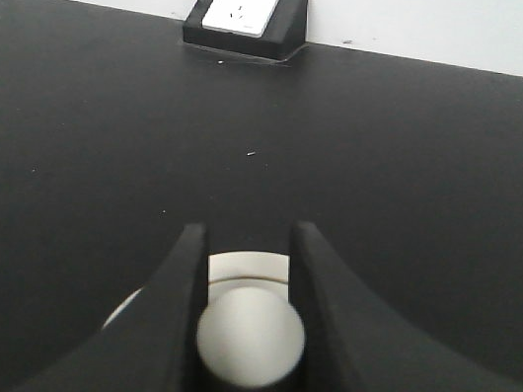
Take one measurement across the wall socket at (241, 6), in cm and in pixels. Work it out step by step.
True size ≈ 8.6 cm
Endpoints: (212, 1), (273, 12)
Apparent size = √((273 - 212)² + (12 - 1)²) = 62 px
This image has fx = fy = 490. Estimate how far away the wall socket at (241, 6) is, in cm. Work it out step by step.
Distance from the camera = focal length × true size / apparent size = 490 × 8.6 / 62 = 68.0 cm
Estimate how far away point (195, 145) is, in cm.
42.9
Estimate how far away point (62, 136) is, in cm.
43.8
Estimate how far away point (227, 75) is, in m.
0.569
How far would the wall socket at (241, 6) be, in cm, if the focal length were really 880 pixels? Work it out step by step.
Distance from the camera = focal length × true size / apparent size = 880 × 8.6 / 62 = 122.1 cm
